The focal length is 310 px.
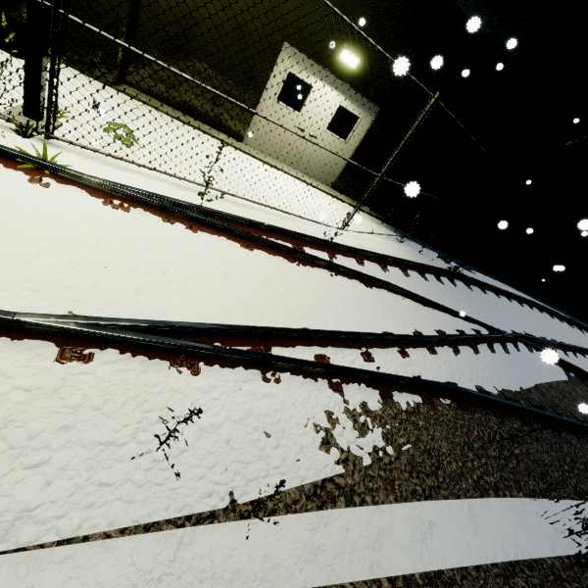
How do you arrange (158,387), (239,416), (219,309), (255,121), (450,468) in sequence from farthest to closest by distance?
(255,121)
(450,468)
(219,309)
(239,416)
(158,387)

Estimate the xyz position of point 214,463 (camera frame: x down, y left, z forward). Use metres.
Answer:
(1.19, 0.56, 2.21)

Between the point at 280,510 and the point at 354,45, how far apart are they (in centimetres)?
921

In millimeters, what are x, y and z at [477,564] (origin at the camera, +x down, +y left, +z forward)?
(2379, -1614, 2799)

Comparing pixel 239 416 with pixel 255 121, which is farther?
pixel 255 121

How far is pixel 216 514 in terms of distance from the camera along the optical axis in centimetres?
205

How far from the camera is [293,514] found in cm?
233

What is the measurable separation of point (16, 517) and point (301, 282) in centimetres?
345

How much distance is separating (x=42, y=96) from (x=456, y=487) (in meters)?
6.94

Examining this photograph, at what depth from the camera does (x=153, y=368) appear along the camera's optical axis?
2386mm

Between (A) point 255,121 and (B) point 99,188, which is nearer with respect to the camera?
(B) point 99,188

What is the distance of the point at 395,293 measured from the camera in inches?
227

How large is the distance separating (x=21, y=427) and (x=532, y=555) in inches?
182

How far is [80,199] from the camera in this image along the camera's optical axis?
3.35 metres

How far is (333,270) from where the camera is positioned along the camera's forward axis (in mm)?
5115

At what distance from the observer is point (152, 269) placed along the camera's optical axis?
3.16m

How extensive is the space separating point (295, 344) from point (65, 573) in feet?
7.50

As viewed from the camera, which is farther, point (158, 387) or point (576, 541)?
point (576, 541)

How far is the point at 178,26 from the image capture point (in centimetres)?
667

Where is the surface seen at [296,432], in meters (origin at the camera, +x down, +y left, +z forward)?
(1.18, -0.02, 2.69)

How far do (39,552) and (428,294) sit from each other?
6.66 m

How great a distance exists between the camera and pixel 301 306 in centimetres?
399

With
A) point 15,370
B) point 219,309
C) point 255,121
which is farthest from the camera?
point 255,121
